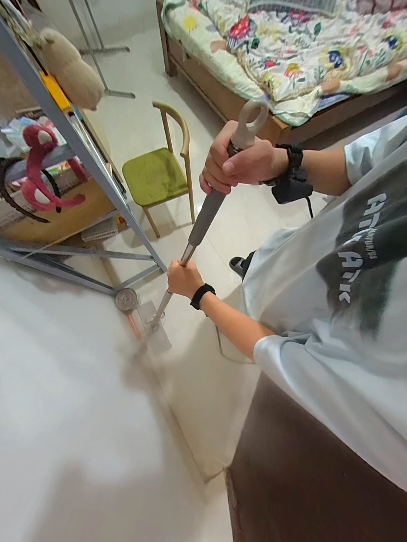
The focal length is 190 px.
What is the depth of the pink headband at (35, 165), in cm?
47.2
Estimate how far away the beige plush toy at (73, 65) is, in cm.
33.8
